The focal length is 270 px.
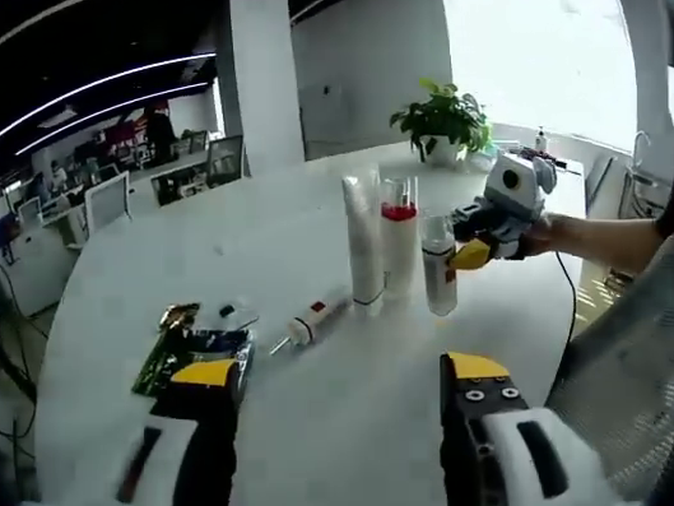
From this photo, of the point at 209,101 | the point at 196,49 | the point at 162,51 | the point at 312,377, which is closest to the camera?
the point at 312,377

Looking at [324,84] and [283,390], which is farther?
[324,84]

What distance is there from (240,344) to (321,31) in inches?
154.70

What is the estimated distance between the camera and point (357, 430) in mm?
205

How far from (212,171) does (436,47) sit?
242.7cm

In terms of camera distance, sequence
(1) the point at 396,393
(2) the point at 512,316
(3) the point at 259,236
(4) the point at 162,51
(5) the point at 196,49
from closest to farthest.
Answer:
(1) the point at 396,393 → (2) the point at 512,316 → (3) the point at 259,236 → (4) the point at 162,51 → (5) the point at 196,49

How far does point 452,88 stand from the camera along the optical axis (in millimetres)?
887

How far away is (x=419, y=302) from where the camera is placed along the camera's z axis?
34.4 cm

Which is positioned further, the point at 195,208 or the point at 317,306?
the point at 195,208

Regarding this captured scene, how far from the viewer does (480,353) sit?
10.09 inches

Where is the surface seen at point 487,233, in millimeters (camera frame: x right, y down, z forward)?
(165, -19, 262)

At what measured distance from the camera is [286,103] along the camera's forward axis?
268.5 centimetres

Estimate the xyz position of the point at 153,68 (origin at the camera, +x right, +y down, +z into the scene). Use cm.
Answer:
(-344.6, -338.8, 322.8)

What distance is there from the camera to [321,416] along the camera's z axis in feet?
0.725

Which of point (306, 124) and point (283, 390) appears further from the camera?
point (306, 124)

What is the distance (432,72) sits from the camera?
2059 millimetres

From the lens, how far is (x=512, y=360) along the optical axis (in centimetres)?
23.7

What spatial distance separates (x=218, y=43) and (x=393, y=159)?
9.322 feet

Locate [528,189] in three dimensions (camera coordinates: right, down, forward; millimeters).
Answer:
(222, -70, 247)

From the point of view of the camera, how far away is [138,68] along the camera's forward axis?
9.434ft

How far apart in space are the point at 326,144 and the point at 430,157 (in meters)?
2.885

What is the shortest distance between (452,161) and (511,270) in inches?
27.66

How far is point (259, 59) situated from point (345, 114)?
1.320m
